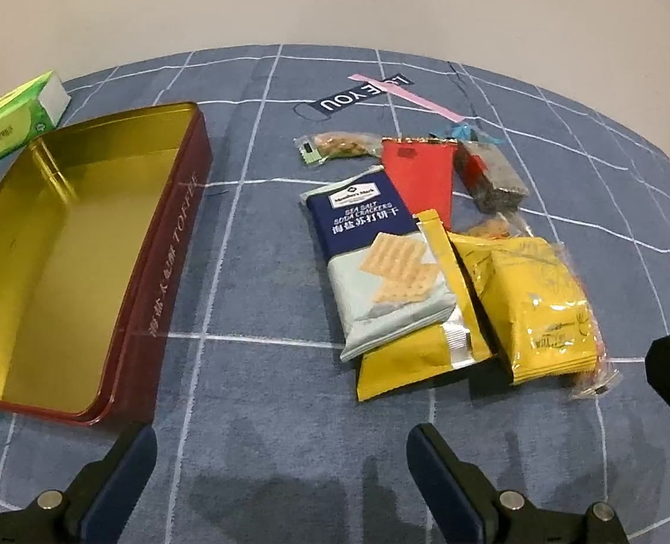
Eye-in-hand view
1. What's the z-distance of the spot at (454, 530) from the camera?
~6.8 cm
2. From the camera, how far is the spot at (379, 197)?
~21.0 cm
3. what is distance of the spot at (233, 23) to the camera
~39.5 cm
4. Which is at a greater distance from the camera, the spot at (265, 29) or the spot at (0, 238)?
The spot at (265, 29)
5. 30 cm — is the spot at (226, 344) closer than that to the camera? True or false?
True
